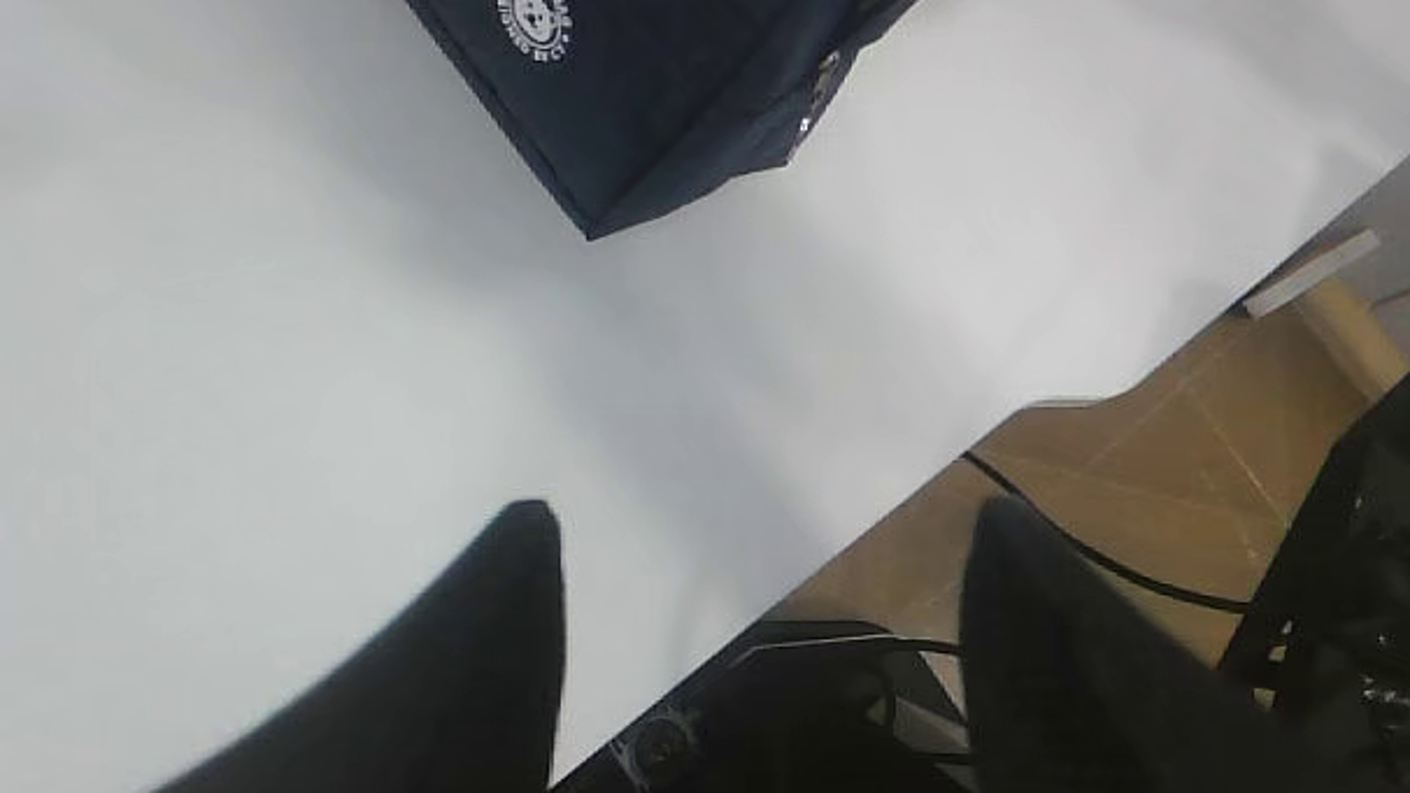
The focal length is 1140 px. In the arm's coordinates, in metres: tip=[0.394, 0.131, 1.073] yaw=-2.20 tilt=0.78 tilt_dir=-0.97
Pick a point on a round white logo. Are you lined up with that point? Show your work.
Round white logo: at (538, 12)
Spot straight below the gripper: (471, 676)
Error right in the picture: about -0.003 m
Error up in the picture: about 0.232 m
Picture right, in the arm's axes = (cos(yaw), sin(yaw)) = (cos(-2.20), sin(-2.20)) = (-0.589, -0.808)
Picture up, in the arm's axes = (-sin(yaw), cos(yaw)) = (0.808, -0.589)
Move = error right * picture right + error up * picture up = -0.003 * (-0.589, -0.808) + 0.232 * (0.808, -0.589) = (0.189, -0.134) m
New position = tip + move = (0.394, 0.131) + (0.189, -0.134) = (0.583, -0.003) m
Length of the move = sqrt(0.189^2 + (-0.134)^2) = 0.232 m
Lined up (within 0.02 m)? 0.232 >= 0.02, so no
